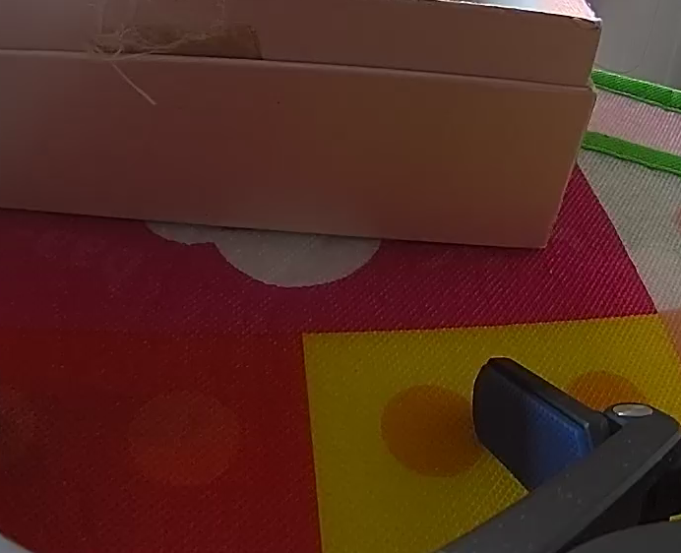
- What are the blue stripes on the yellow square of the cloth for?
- The yellow square has no blue stripes; it has orange dots.
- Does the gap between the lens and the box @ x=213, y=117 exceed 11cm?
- Yes
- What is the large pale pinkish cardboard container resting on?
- A colorful patterned cloth
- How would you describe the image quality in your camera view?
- Slightly soft and grainy
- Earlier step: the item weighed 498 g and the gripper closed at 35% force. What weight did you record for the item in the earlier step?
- The item weighed 498 g.
